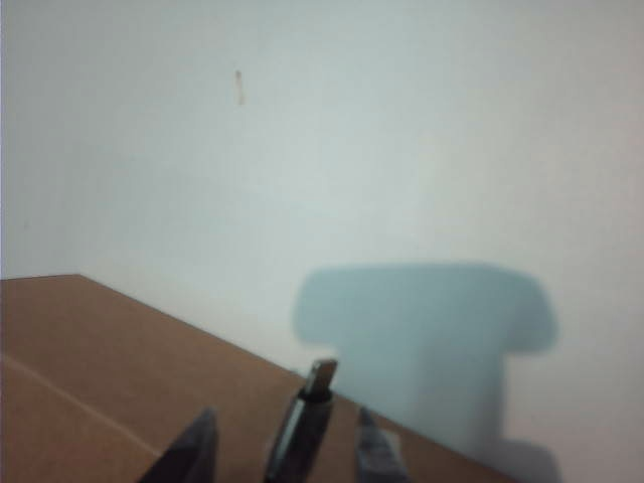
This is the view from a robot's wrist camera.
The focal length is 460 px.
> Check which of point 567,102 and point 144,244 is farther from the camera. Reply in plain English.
The farther one is point 144,244.
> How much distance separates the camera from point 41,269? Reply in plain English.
About 22.5cm from the camera.
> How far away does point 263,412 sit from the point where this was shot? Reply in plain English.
Somewhere near 13.6cm.
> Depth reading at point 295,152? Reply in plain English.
Depth: 16.7cm.
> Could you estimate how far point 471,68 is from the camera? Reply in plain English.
I'd estimate 14.1cm.
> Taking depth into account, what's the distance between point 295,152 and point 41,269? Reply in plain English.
Looks like 14.9cm.
